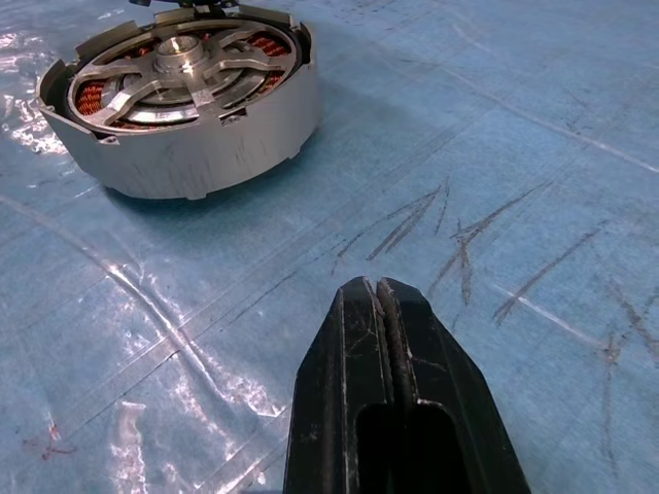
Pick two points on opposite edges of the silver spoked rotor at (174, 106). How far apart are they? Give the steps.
Physical span ≈ 9.0 cm
Edge pixels: (69, 151), (313, 48)
Apparent span = √((313 − 69)² + (151 − 48)²) = 265 px
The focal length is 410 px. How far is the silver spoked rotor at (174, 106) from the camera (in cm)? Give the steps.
Distance from the camera = focal length × physical span ÷ apparent span = 410 × 9.0 ÷ 265 = 13.9 cm
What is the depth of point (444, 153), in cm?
14.9
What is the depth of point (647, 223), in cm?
12.0
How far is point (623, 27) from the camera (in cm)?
19.5
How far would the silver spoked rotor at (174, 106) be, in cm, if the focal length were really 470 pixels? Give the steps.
Distance from the camera = focal length × physical span ÷ apparent span = 470 × 9.0 ÷ 265 = 16.0 cm
